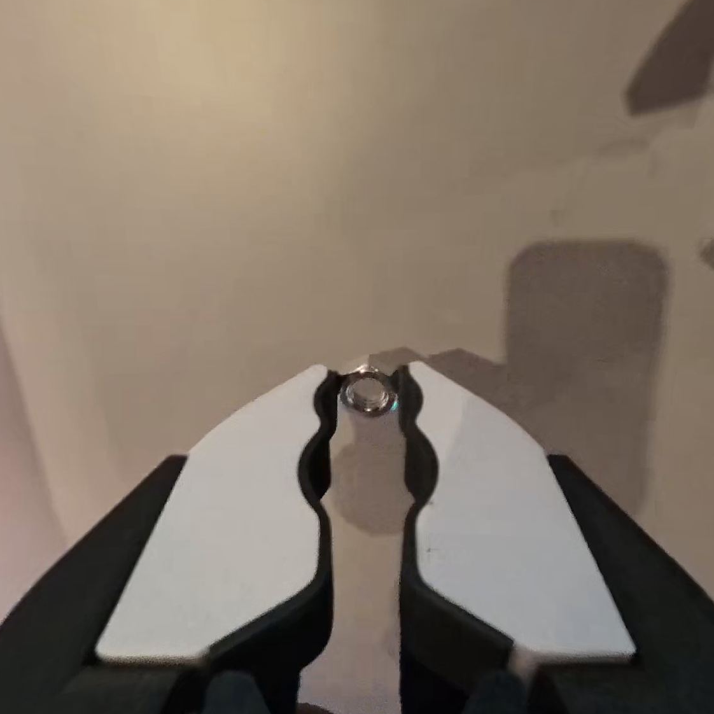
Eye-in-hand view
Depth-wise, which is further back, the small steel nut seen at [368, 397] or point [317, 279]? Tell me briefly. That's point [317, 279].
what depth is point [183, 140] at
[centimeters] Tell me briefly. Around 16.0 centimeters.
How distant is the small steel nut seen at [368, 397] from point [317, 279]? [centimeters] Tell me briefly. Roughly 4.8 centimeters.
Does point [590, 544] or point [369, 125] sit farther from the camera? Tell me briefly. I'd go with point [369, 125].
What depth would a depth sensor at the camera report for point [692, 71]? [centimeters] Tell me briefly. I'd say 14.4 centimeters.
